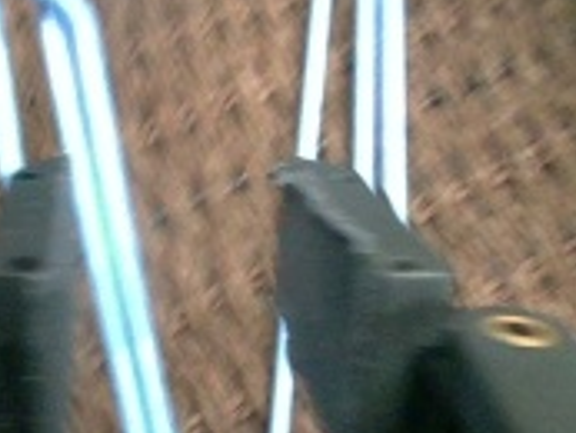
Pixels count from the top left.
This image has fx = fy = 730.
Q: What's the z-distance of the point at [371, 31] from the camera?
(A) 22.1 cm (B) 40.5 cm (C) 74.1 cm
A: (A)
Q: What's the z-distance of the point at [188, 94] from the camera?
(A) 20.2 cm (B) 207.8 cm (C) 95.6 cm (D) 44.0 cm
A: (A)
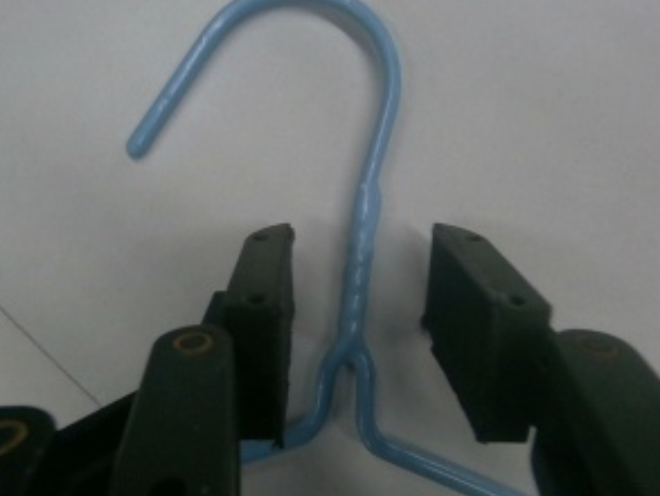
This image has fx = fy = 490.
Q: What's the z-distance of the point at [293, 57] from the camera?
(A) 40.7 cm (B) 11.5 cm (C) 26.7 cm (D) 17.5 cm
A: (B)
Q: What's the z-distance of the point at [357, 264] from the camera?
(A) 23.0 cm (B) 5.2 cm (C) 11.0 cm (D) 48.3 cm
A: (C)
